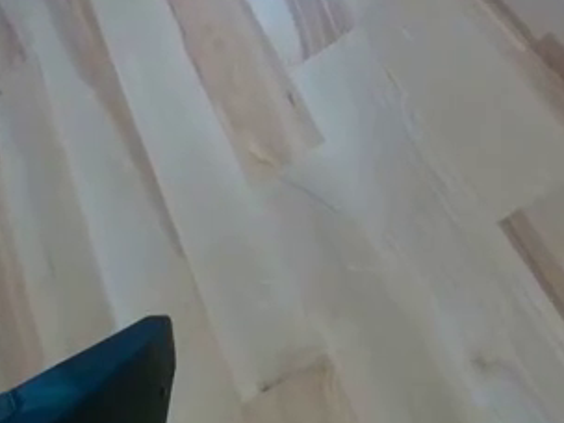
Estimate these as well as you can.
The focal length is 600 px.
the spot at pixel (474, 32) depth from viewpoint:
28.2 centimeters
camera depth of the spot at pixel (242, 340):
27.1 centimeters
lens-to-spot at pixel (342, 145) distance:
28.8 centimeters
